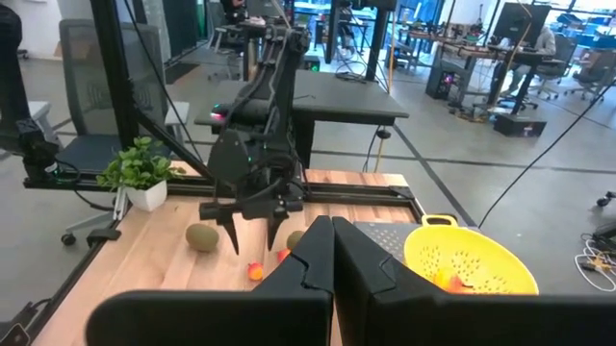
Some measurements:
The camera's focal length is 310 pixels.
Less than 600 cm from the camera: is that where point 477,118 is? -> yes
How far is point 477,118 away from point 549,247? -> 273.6 cm
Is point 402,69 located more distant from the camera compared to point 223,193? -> yes
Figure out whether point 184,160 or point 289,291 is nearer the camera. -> point 289,291
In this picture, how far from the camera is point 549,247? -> 218.4 cm
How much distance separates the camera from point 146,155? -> 71.3 cm
